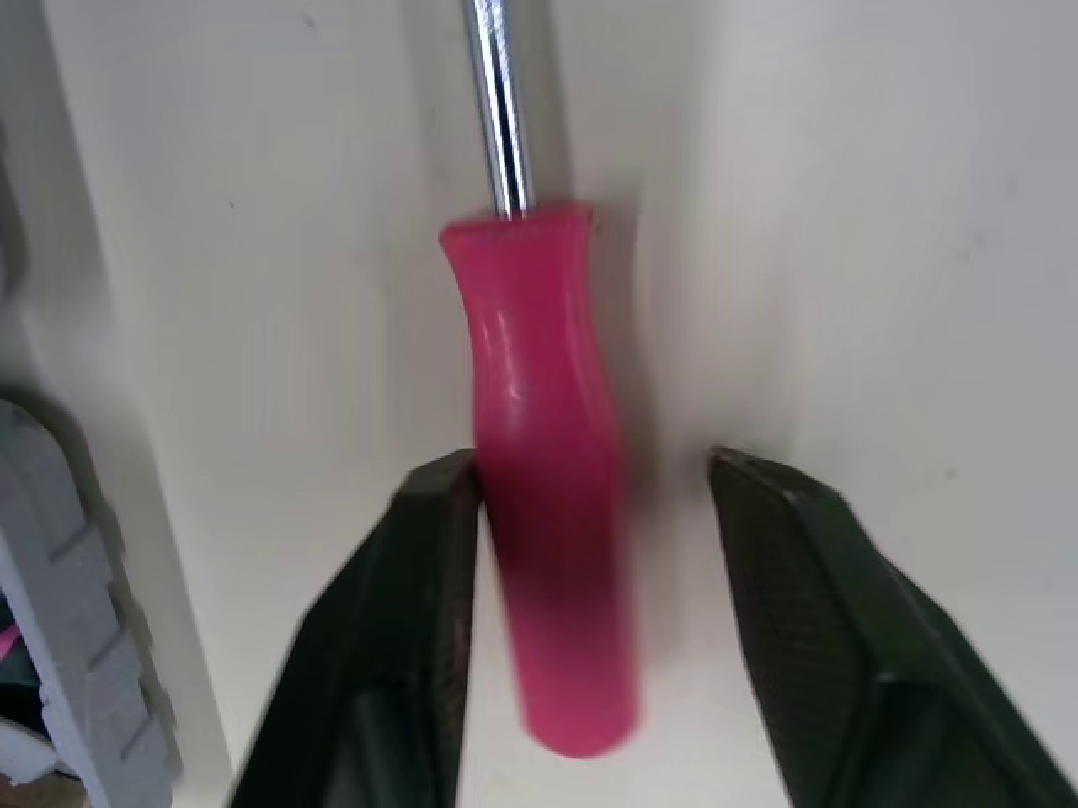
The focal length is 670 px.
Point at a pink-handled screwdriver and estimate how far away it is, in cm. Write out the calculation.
Location: (548, 445)
Endpoints: (474, 385), (601, 368)
Size in the image = √((601 − 474)² + (385 − 368)²) = 128 px
Physical size ≈ 1.7 cm
Depth = focal length × physical size ÷ size in the image = 670 × 1.7 ÷ 128 = 8.9 cm
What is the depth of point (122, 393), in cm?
10.8
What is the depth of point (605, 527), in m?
0.091
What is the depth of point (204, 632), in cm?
13.0
